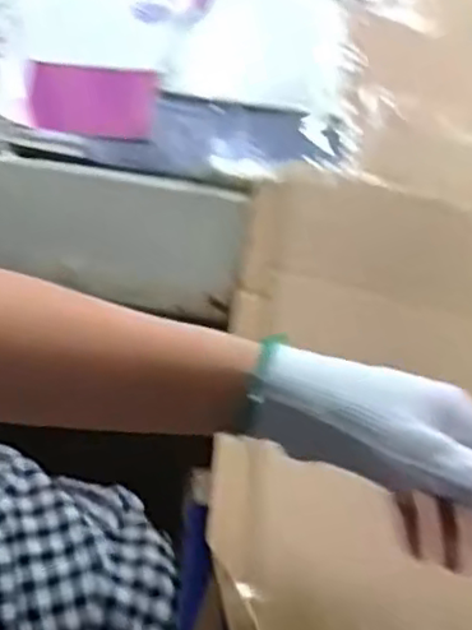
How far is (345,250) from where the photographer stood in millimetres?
619

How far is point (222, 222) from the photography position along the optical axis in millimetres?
610

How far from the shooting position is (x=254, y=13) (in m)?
0.831

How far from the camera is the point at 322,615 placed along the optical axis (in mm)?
500

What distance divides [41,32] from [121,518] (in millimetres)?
455

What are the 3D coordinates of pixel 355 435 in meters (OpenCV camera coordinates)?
(0.052, 0.052, 0.376)

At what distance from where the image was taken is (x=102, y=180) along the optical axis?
60.8cm

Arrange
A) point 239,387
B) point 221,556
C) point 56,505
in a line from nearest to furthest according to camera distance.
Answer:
point 239,387 → point 221,556 → point 56,505

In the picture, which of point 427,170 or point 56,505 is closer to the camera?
point 56,505

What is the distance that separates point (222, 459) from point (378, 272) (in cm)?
20.9

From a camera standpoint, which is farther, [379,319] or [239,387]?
[379,319]

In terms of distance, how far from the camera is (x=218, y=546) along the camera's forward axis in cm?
49.1

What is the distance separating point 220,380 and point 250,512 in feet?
0.494

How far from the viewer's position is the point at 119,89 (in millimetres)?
673

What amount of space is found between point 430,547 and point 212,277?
0.246m

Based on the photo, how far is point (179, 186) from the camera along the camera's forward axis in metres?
0.621

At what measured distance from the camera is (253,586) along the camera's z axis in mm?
487

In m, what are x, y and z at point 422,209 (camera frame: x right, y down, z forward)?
(0.147, -0.087, 0.635)

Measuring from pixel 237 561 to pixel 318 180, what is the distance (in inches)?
11.84

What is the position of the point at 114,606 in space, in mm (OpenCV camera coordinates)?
(-85, 191, 549)

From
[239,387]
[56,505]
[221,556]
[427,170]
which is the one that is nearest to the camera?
[239,387]

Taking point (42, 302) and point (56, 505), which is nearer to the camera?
point (42, 302)

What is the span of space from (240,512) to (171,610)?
11.5 cm
